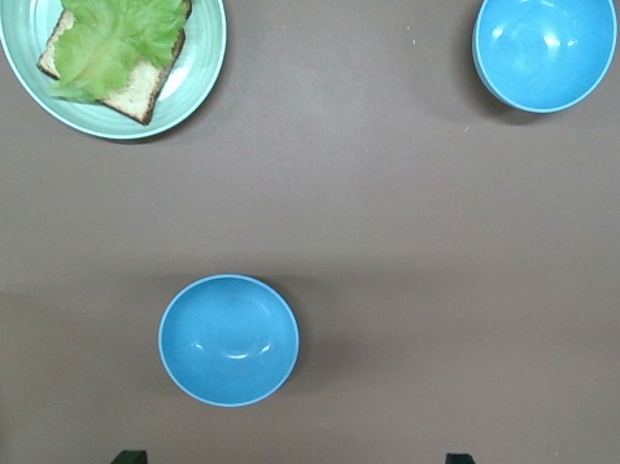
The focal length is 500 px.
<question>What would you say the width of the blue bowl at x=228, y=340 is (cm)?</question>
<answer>From the image, the width of the blue bowl at x=228, y=340 is estimated at 13.5 cm.</answer>
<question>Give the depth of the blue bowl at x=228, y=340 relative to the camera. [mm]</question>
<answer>The distance between the lens and the blue bowl at x=228, y=340 is 529 mm.</answer>
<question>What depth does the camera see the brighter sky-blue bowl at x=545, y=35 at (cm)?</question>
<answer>The brighter sky-blue bowl at x=545, y=35 lies at roughly 49.0 cm from the camera.</answer>
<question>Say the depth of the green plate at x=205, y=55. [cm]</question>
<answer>From the viewpoint of this photo, the green plate at x=205, y=55 is 47.1 cm away.</answer>
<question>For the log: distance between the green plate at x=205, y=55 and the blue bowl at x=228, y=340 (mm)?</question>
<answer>The 3D distance between the green plate at x=205, y=55 and the blue bowl at x=228, y=340 comes to 282 mm.</answer>
